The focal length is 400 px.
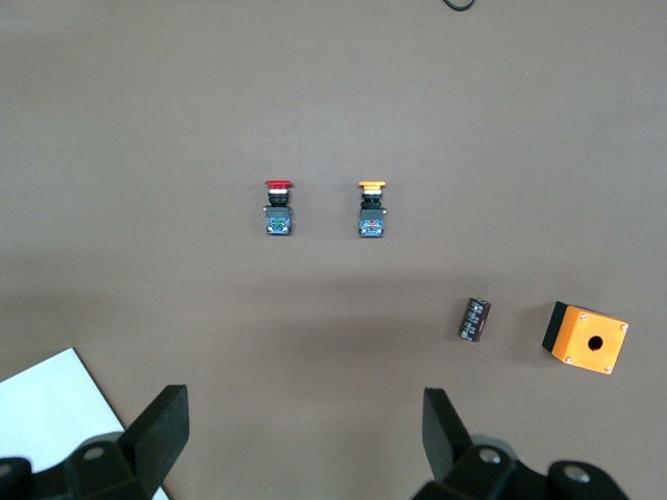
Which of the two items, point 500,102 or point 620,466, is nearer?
point 500,102

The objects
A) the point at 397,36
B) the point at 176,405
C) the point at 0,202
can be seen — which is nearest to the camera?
the point at 176,405

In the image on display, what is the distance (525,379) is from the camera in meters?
0.634

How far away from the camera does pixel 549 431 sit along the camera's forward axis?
0.644 metres

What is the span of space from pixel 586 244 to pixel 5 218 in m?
0.895

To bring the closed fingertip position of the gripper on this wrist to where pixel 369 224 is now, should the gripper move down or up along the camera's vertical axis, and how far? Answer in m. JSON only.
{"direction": "up", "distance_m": 0.099}

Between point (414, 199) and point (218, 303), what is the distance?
0.342m

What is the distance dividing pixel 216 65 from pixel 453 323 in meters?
0.527

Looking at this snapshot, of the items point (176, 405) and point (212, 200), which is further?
point (212, 200)

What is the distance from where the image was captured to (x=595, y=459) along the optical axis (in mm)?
648

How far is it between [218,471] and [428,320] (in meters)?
0.430

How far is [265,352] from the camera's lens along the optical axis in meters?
0.639

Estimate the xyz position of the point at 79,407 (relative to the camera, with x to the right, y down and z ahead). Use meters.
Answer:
(-0.383, 0.234, 0.597)

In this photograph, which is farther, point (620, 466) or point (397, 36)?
point (620, 466)

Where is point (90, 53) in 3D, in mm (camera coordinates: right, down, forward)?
(-362, -292, 588)

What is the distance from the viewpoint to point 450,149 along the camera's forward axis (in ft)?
1.946

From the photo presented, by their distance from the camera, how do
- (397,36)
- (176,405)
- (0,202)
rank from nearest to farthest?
(176,405) < (397,36) < (0,202)

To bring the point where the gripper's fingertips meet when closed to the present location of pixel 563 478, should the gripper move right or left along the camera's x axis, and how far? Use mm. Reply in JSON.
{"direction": "right", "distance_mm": 65}

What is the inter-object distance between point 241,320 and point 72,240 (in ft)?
0.957

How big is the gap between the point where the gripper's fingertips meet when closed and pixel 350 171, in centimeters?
47.3

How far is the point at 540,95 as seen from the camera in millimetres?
580

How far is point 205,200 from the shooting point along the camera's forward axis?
24.07 inches

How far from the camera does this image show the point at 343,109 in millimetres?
589

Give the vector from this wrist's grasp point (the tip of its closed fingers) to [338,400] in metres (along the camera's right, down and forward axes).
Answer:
(0.014, 0.180, 0.483)

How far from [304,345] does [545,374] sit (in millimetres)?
383

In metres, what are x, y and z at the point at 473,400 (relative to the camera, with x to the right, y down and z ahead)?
(0.220, 0.238, 0.641)

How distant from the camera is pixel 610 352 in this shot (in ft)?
1.857
